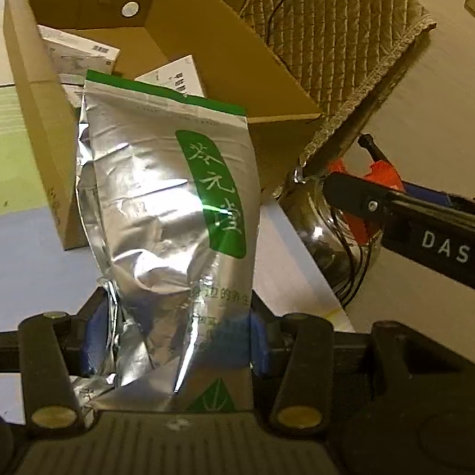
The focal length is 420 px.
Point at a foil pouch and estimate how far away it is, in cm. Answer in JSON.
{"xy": [168, 191], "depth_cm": 14.1}
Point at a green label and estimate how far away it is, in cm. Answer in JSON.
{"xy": [221, 207], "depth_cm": 14.0}
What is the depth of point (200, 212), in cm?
13.7
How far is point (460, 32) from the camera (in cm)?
60.1
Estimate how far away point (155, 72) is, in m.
0.457
